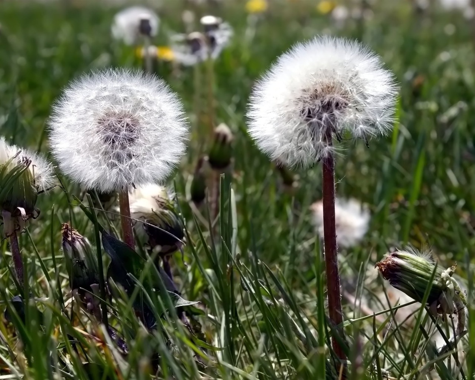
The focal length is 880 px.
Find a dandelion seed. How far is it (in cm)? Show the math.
Location: (320, 101)
Opposite edges: (249, 132), (387, 71)
Size in pixels = sqrt((387 - 249)**2 + (132 - 71)**2) = 151 px
Real size ~ 4.3 cm
Distance = focal length * real size / size in pixels = 880 * 4.3 / 151 = 25.1 cm
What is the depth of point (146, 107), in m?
0.271
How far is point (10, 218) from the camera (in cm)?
25.0
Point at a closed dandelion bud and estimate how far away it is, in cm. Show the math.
Location: (421, 279)
Opposite edges: (385, 259), (465, 302)
Size in pixels = sqrt((465 - 385)**2 + (302 - 259)**2) = 91 px
Real size ~ 2.6 cm
Distance = focal length * real size / size in pixels = 880 * 2.6 / 91 = 25.1 cm
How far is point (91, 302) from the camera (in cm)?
25.5
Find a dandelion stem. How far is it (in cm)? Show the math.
Location: (331, 249)
Opposite edges: (329, 131), (341, 359)
Size in pixels = sqrt((341 - 329)**2 + (359 - 131)**2) = 228 px
Real size ~ 6.3 cm
Distance = focal length * real size / size in pixels = 880 * 6.3 / 228 = 24.3 cm
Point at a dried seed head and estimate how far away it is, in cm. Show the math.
Location: (157, 218)
Opposite edges: (141, 186), (173, 252)
Size in pixels = sqrt((173 - 141)**2 + (252 - 186)**2) = 73 px
Real size ~ 2.3 cm
Distance = focal length * real size / size in pixels = 880 * 2.3 / 73 = 27.7 cm
